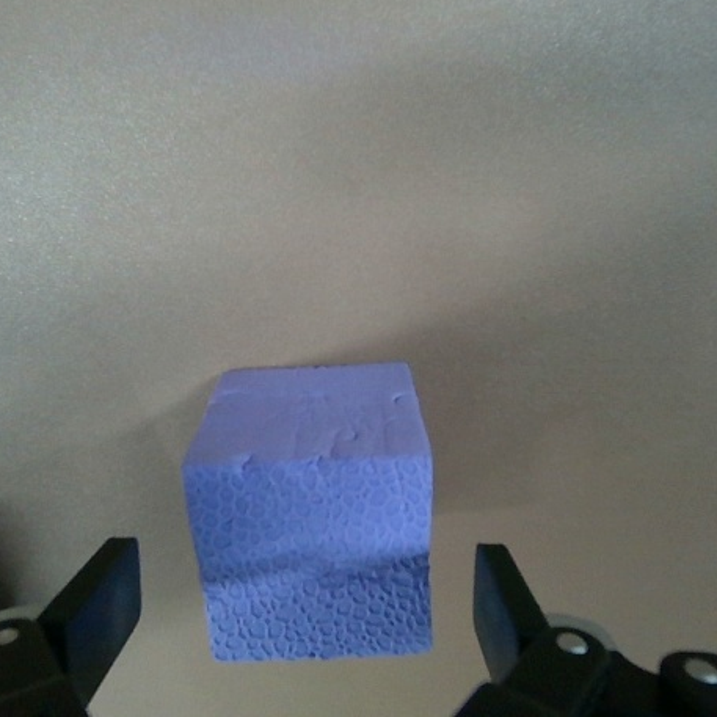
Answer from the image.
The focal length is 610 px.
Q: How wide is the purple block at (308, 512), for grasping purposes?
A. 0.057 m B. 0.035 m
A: A
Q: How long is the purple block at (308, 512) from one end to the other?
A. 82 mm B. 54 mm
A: A
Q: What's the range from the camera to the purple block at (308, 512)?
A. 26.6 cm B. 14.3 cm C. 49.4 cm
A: B
